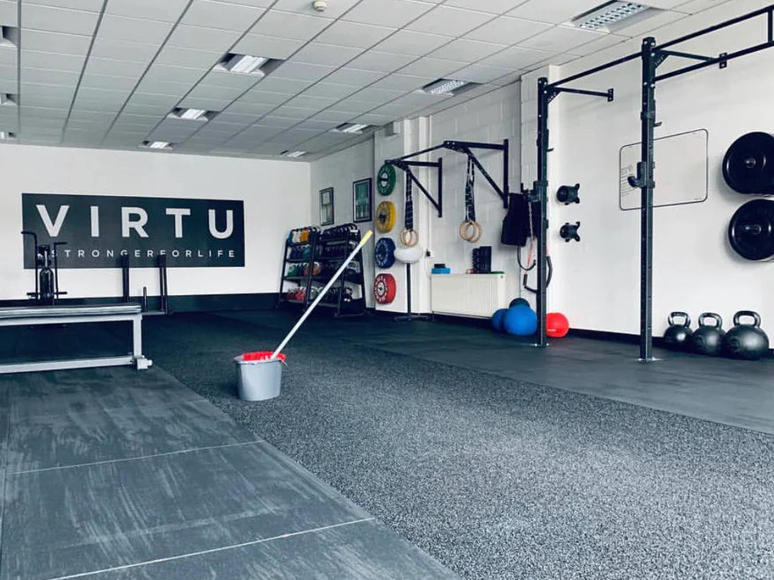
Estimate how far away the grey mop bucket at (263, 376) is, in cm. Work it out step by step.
Edges: (259, 351), (259, 402)
Actual size ~ 29.3 cm
Size in pixels = 402 - 351 = 51 px
Focal length ~ 670 px
Distance = focal length * actual size / size in pixels = 670 * 29.3 / 51 = 384.9 cm
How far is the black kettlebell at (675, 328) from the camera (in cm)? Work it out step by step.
Edges: (677, 311), (677, 350)
Actual size ~ 34.2 cm
Size in pixels = 350 - 311 = 39 px
Distance = focal length * actual size / size in pixels = 670 * 34.2 / 39 = 587.5 cm
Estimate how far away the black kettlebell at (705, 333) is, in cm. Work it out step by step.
Edges: (708, 312), (708, 355)
Actual size ~ 35.5 cm
Size in pixels = 355 - 312 = 43 px
Distance = focal length * actual size / size in pixels = 670 * 35.5 / 43 = 553.1 cm
